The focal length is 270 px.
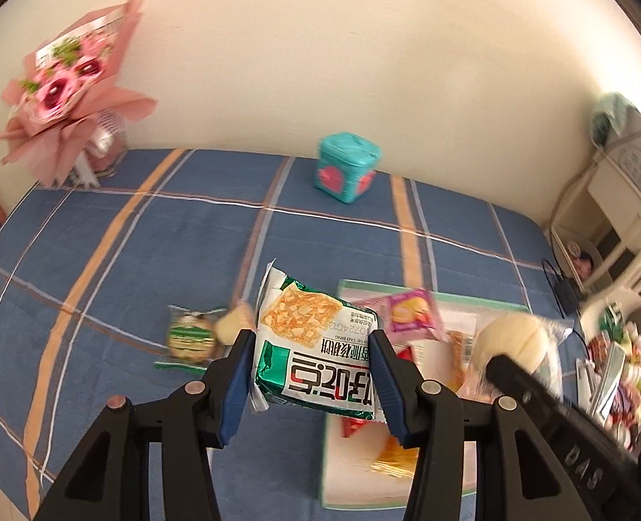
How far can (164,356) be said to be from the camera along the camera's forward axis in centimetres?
23.1

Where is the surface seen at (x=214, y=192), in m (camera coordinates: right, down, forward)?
(-0.164, -0.106, 0.387)

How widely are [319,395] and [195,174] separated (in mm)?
430

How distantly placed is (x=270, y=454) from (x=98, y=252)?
0.34m

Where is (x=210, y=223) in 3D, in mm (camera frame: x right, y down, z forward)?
(-150, -51, 346)

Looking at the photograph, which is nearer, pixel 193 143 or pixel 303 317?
pixel 303 317

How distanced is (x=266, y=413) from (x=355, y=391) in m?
0.16

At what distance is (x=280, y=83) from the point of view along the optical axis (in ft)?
1.33

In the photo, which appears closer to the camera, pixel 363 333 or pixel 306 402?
pixel 306 402

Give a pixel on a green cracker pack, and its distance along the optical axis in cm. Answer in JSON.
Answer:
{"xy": [315, 352], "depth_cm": 10.6}

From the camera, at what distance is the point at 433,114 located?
0.42 meters

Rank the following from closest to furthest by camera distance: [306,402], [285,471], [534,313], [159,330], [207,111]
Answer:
[306,402] → [285,471] → [159,330] → [534,313] → [207,111]

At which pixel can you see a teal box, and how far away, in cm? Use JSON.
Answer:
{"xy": [346, 169], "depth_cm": 36.9}

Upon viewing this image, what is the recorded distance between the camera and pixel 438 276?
35.0 cm

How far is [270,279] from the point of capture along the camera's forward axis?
118mm

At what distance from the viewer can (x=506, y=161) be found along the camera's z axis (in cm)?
45.8

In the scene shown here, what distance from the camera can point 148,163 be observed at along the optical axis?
1.393 ft

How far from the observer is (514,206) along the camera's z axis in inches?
20.85

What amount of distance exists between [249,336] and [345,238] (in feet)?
0.91
